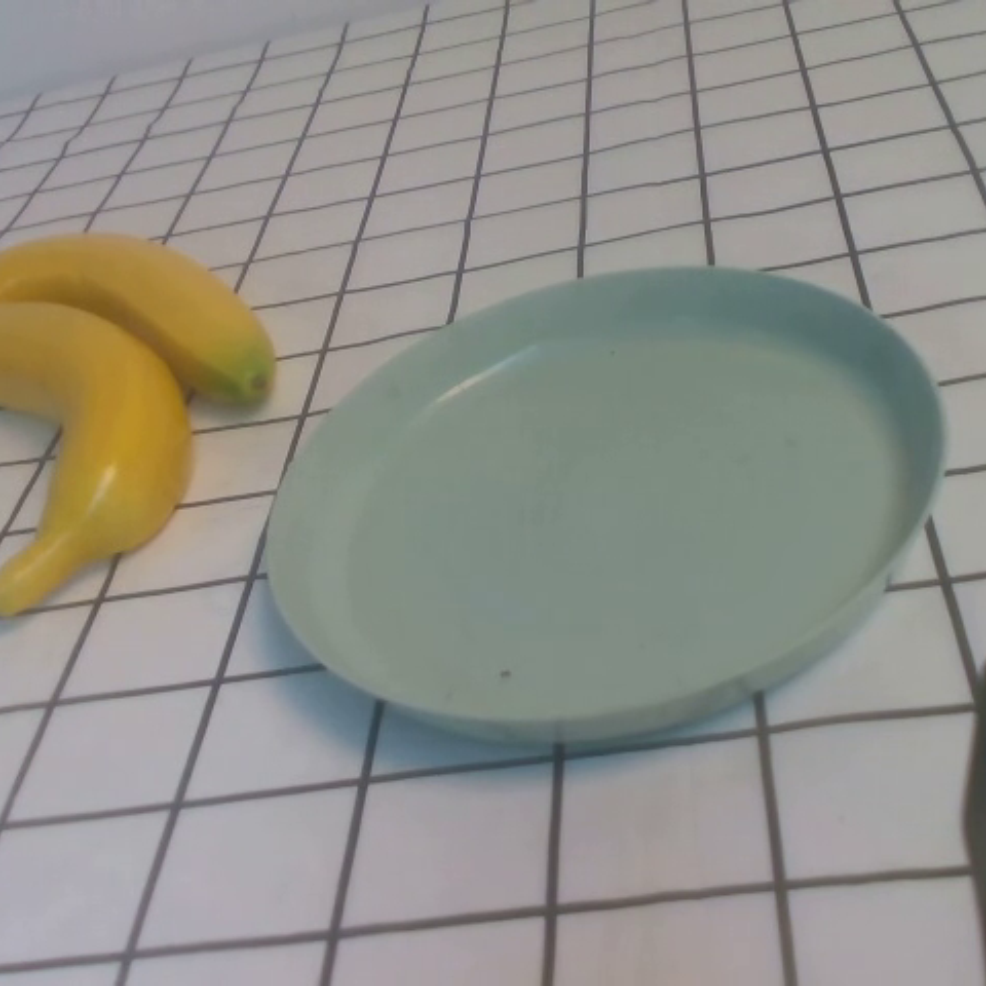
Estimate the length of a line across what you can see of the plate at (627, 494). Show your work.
Physical size: about 18.0 cm
Edges: (276, 596), (941, 418)
Size in pixels = sqrt((941 - 276)^2 + (596 - 418)^2) = 688 px
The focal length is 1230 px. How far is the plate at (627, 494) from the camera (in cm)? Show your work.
Depth = focal length * physical size / size in pixels = 1230 * 18.0 / 688 = 32.2 cm
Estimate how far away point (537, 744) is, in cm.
28.7
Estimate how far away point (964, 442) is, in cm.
33.5
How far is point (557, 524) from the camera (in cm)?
33.9
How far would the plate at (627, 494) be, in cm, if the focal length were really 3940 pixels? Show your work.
Depth = focal length * physical size / size in pixels = 3940 * 18.0 / 688 = 103.1 cm
